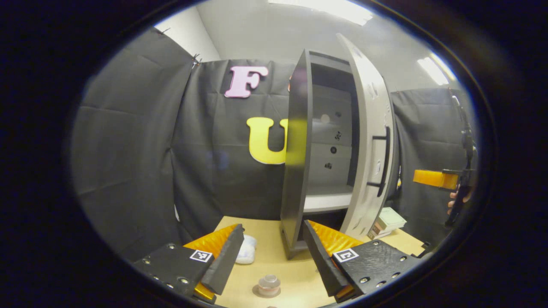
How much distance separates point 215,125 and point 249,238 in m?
0.770

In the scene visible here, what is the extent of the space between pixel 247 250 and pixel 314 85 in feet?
3.273

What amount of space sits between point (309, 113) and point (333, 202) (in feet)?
1.273

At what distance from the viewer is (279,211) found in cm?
90.4

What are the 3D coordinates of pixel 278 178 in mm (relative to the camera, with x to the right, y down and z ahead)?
(35, 170, 884)

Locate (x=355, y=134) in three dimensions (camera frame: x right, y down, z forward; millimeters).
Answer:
(476, -139, 674)

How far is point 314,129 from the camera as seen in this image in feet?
2.264

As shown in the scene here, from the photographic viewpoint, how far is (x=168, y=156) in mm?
700

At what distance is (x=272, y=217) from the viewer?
2.962 ft

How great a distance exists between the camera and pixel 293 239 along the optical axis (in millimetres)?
412

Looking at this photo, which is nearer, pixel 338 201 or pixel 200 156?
pixel 338 201

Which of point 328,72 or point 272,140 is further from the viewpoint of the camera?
point 272,140

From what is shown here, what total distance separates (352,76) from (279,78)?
586mm

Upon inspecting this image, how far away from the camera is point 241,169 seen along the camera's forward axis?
2.776ft

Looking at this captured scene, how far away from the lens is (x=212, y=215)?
2.747 ft

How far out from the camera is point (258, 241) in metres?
0.611

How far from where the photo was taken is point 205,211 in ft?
2.706

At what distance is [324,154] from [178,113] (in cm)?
100.9

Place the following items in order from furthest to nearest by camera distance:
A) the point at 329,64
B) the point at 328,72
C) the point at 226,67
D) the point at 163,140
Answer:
the point at 226,67 → the point at 163,140 → the point at 328,72 → the point at 329,64

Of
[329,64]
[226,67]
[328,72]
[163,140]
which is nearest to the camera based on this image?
[329,64]

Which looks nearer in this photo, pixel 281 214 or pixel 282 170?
pixel 281 214

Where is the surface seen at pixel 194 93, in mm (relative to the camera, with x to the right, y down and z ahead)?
(-570, -511, 777)

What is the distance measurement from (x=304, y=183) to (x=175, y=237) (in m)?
0.968
